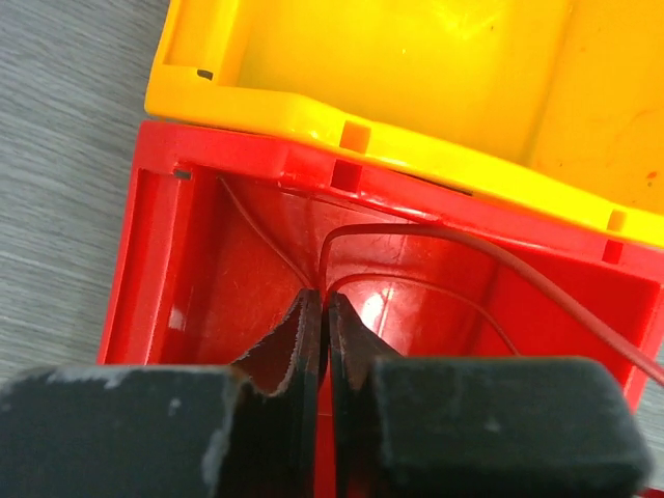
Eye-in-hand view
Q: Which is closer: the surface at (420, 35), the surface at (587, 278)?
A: the surface at (587, 278)
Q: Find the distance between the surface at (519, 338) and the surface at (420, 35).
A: ~14.4 centimeters
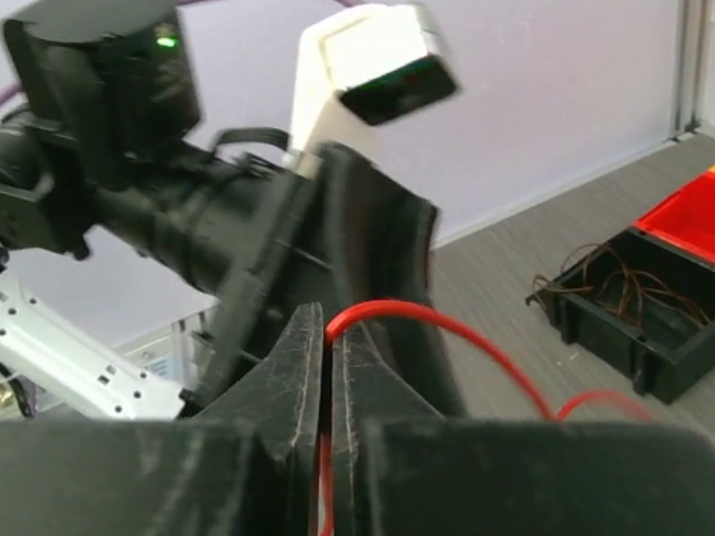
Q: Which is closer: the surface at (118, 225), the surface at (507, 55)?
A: the surface at (118, 225)
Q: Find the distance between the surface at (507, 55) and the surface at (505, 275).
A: ~28.1 centimeters
